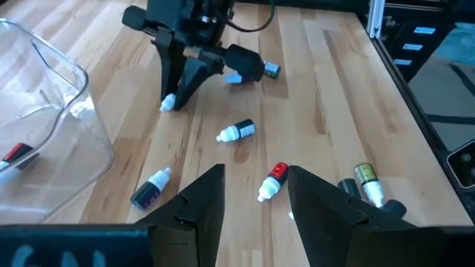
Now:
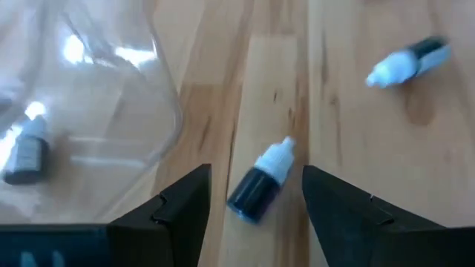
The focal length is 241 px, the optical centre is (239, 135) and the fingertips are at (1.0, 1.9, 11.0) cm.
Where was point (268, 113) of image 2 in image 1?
[163, 155]
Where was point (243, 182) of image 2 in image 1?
[140, 188]
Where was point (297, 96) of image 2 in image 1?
[181, 146]
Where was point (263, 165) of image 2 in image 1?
[151, 180]
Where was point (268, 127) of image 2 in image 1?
[162, 163]
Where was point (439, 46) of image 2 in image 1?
[248, 124]
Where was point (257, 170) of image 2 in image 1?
[149, 182]
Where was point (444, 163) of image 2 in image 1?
[246, 182]
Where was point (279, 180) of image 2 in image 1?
[159, 188]
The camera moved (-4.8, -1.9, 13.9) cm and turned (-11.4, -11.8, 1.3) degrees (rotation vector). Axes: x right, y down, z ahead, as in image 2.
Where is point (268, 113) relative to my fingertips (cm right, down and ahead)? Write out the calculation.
In image 1: (163, 155)
Lens distortion: small
Without the rotation = (163, 155) rotated by (11.4, 11.8, -1.3) degrees = (215, 108)
Shift in x = 215 - 268 = -53 px
Pixels from centre = 215 - 239 = -24 px
Depth = (focal length · move right - pixels from centre · move ahead) / shift = (241 · (-4.8) - (-24) · 13.9) / (-53) = (-1156.8 - (-333.6)) / (-53) = -823.2 / (-53) = 15.5 cm
Right of the camera = (x - centre x) · depth / focal length = (268 - 239) · 15.5 / 241 = 1.9 cm
Down from the camera = (y - centre y) · depth / focal length = (113 - 135) · 15.5 / 241 = -1.4 cm
From the fingertips = (right, down, depth) - fingertips = (1.9, -1.4, 15.5) - (1.0, 1.9, 11.0) = (0.9, -3.3, 4.5) cm
Is that point where the fingertips would close? no
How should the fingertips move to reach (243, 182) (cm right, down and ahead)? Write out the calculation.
In image 1: (140, 188)
Lens distortion: small
Without the rotation = (140, 188) rotated by (11.4, 11.8, -1.3) degrees = (196, 139)
Shift in x = 196 - 243 = -47 px
Pixels from centre = 196 - 239 = -43 px
Depth = (focal length · move right - pixels from centre · move ahead) / shift = (241 · (-4.8) - (-43) · 13.9) / (-47) = (-1156.8 - (-597.7)) / (-47) = -559.1 / (-47) = 11.9 cm
Right of the camera = (x - centre x) · depth / focal length = (243 - 239) · 11.9 / 241 = 0.2 cm
Down from the camera = (y - centre y) · depth / focal length = (182 - 135) · 11.9 / 241 = 2.3 cm
From the fingertips = (right, down, depth) - fingertips = (0.2, 2.3, 11.9) - (1.0, 1.9, 11.0) = (-0.8, 0.4, 0.9) cm
Is that point where the fingertips would close? maybe
